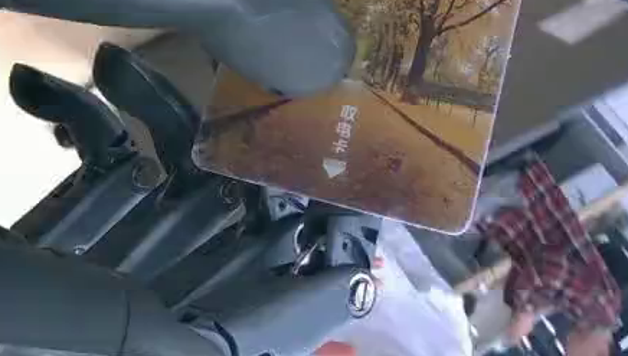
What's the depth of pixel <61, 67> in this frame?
roughly 45.1 cm
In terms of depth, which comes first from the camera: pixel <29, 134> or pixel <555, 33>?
pixel <555, 33>
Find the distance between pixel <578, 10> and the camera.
roughly 43.0 cm
